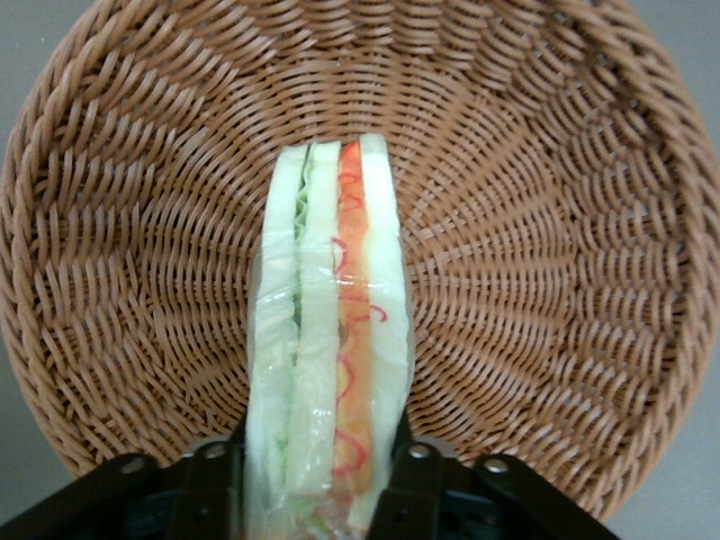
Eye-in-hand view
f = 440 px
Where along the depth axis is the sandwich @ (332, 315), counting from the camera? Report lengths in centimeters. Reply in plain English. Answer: From the viewpoint of this photo, the sandwich @ (332, 315) is 13.2 centimeters away.
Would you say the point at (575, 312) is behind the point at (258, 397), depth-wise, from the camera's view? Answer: yes
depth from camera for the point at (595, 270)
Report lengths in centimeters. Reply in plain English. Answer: The z-distance from the camera to the point at (595, 270) is 20.9 centimeters.
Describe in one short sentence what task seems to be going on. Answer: A gripper seems to be placing a wrapped sandwich into a wicker basket or picking it up from there.
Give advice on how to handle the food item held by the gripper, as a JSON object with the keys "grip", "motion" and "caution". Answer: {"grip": "light and even on both sides", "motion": "slow and steady", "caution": "avoid squashing the soft bread or tearing the clear wrapper"}
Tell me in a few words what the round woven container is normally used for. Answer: Holding or carrying items
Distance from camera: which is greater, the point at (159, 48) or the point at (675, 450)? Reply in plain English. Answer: Of the point at (159, 48) and the point at (675, 450), the camera is farther from the point at (675, 450).
